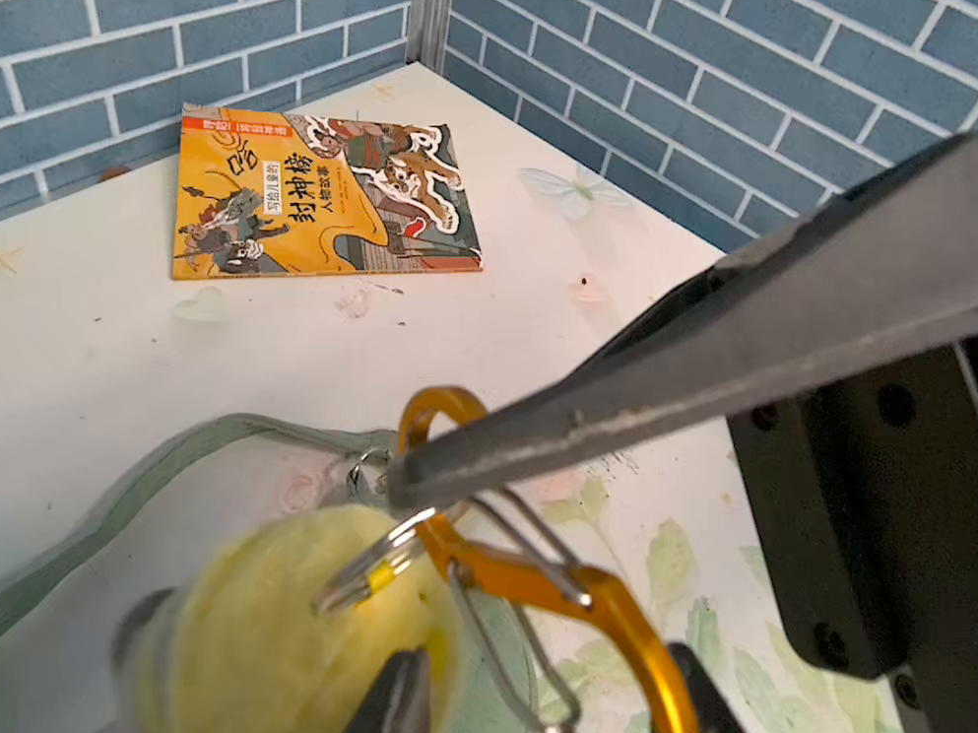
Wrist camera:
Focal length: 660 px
If a grayscale depth render shows close things white and distant things black, which would be whiter, the orange picture book or the orange carabiner?
the orange carabiner
Swiping on a touchscreen showing this image from the orange carabiner straight over to the orange picture book, would the swipe go right or left?
left
In a Ken Burns effect going from the orange picture book to the orange carabiner, does the view drift left or right?
right
If you cropped rows off the bottom of the photo one at a time, which of the orange carabiner or the orange picture book would disappear first?
the orange carabiner
First claim: the orange picture book is nearer the camera than the orange carabiner. Second claim: the orange carabiner is nearer the camera than the orange picture book. Which is true, the first claim or the second claim?
the second claim
